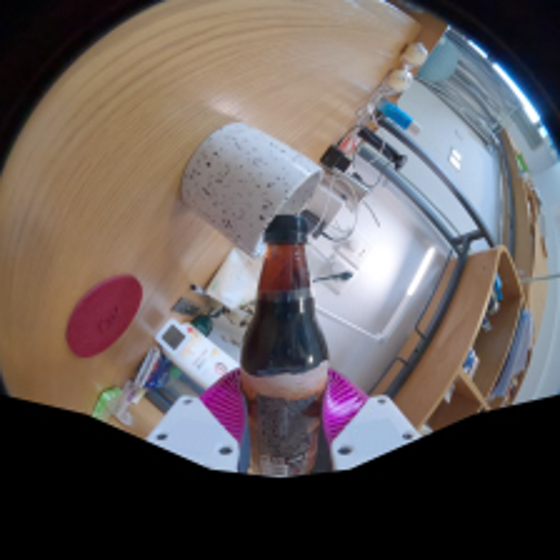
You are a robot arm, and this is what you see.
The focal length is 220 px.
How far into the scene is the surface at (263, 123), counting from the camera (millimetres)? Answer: 150 mm
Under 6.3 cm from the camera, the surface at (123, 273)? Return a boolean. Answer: False
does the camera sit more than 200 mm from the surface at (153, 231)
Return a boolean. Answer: False
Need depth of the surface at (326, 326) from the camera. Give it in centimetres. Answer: 59.2 cm
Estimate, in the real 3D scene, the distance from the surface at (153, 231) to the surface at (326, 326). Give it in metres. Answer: 0.534 m
